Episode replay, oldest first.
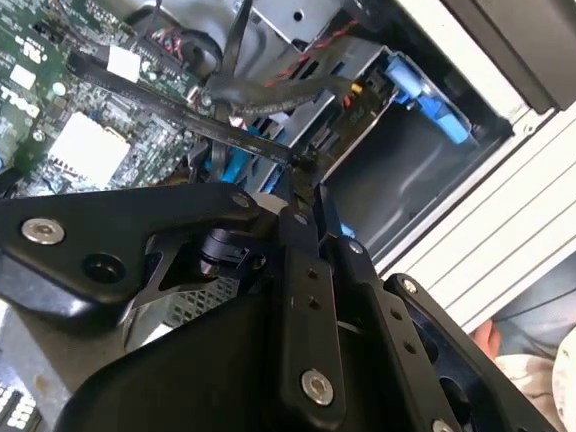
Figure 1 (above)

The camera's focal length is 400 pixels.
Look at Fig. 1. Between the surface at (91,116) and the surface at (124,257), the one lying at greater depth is the surface at (91,116).
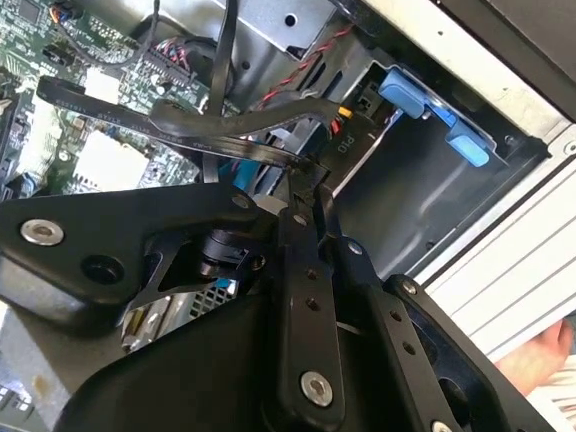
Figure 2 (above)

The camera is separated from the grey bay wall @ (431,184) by 195 millimetres.
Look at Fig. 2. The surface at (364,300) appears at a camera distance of 95 millimetres.
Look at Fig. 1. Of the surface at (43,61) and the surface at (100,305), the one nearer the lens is the surface at (100,305).
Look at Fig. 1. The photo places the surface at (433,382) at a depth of 75 millimetres.
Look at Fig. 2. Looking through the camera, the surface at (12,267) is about 62 millimetres away.
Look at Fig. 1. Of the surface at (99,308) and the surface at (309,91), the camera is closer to the surface at (99,308).
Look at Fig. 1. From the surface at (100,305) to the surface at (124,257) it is 11 millimetres.
